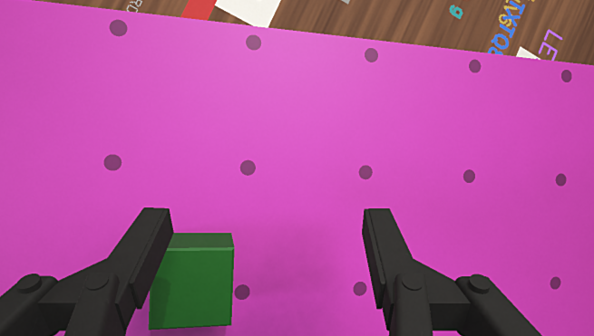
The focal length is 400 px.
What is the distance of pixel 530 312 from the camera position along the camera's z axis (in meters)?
0.20

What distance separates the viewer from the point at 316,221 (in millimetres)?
174

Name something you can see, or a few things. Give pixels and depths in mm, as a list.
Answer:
- block (194, 283): 138 mm

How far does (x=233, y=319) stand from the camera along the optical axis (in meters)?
0.17

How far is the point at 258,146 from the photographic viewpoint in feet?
0.55

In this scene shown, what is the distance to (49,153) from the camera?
15.2 centimetres

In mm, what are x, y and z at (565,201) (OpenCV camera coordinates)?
(135, 17, 200)

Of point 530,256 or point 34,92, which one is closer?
point 34,92

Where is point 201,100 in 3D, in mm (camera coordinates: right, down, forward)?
(-38, -27, 162)

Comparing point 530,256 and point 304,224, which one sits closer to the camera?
point 304,224

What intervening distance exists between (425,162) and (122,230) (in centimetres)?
13.2

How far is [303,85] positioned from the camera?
6.70 inches

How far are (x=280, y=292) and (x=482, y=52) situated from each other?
0.470ft

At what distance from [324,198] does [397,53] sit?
0.07 m

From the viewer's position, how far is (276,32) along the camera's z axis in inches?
6.57

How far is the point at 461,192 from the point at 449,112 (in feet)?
0.12

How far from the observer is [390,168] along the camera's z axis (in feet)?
0.59

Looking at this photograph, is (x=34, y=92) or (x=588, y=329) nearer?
(x=34, y=92)
